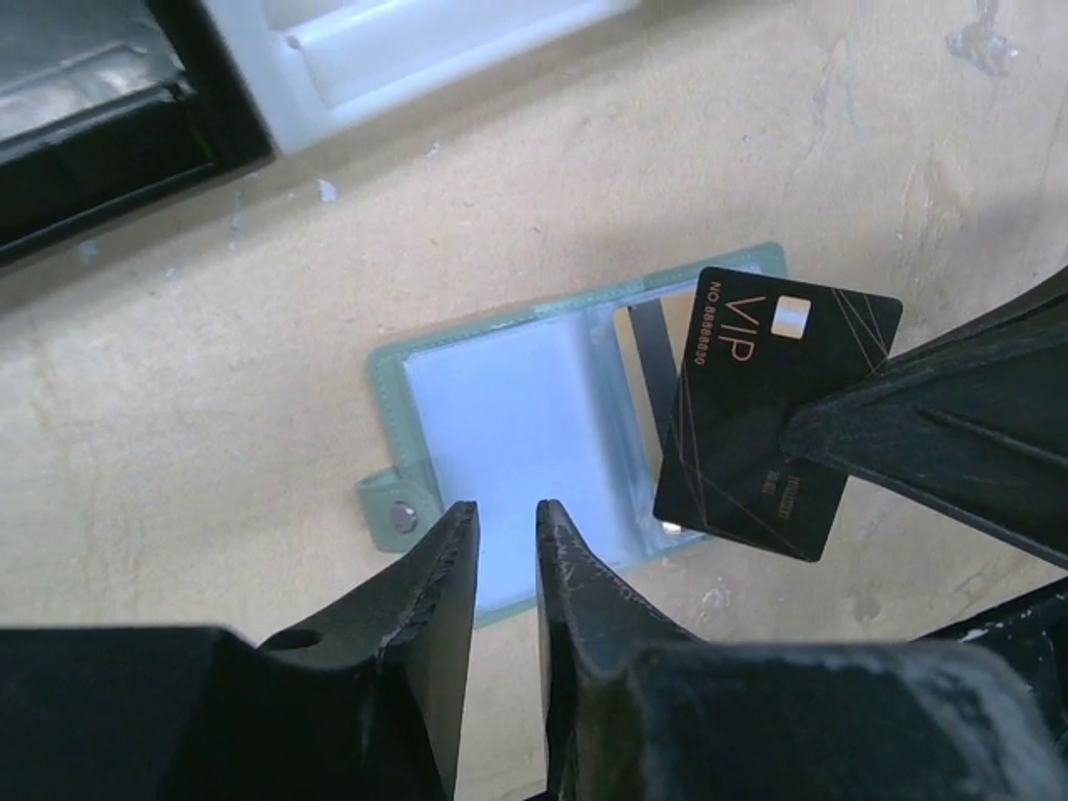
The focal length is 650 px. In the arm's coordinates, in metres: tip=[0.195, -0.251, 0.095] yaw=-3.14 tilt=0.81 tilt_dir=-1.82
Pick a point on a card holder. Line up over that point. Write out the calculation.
Card holder: pixel (509, 409)
Spot straight below the gripper: (458, 466)
Error right in the picture: about 0.017 m
Error up in the picture: about 0.019 m
Picture right, in the arm's axes = (cos(yaw), sin(yaw)) = (cos(-3.14), sin(-3.14)) = (-1.000, -0.002)
Picture up, in the arm's axes = (-sin(yaw), cos(yaw)) = (0.002, -1.000)
Move = error right * picture right + error up * picture up = 0.017 * (-1.000, -0.002) + 0.019 * (0.002, -1.000) = (-0.017, -0.019) m
Goal = tip + move = (0.195, -0.251) + (-0.017, -0.019) = (0.178, -0.270) m
Distance to move = sqrt((-0.017)^2 + (-0.019)^2) = 0.025 m
Lined up already (within 0.02 m)? 0.025 >= 0.02, so no
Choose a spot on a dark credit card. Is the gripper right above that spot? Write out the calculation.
Dark credit card: pixel (773, 342)
Spot straight below the gripper: (458, 466)
Error right in the picture: about 0.081 m
Error up in the picture: about 0.041 m
Picture right, in the arm's axes = (cos(yaw), sin(yaw)) = (cos(-3.14), sin(-3.14)) = (-1.000, -0.002)
Picture up, in the arm's axes = (-sin(yaw), cos(yaw)) = (0.002, -1.000)
Move = error right * picture right + error up * picture up = 0.081 * (-1.000, -0.002) + 0.041 * (0.002, -1.000) = (-0.081, -0.041) m
Goal = tip + move = (0.195, -0.251) + (-0.081, -0.041) = (0.114, -0.292) m
Distance to move = sqrt((-0.081)^2 + (-0.041)^2) = 0.091 m
Lined up (within 0.02 m)? 0.091 >= 0.02, so no
